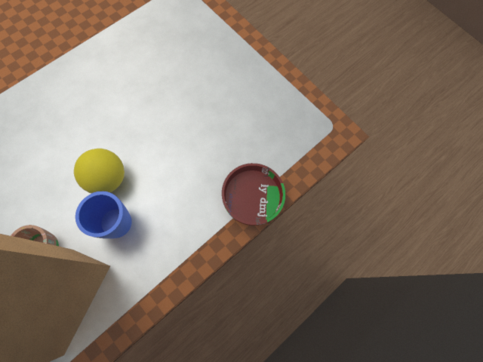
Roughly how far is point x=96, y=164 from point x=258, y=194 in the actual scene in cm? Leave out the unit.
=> 23
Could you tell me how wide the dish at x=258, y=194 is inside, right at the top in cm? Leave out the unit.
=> 9
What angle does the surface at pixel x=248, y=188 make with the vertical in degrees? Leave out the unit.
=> 90
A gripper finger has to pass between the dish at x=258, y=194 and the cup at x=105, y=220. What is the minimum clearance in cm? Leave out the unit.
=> 13
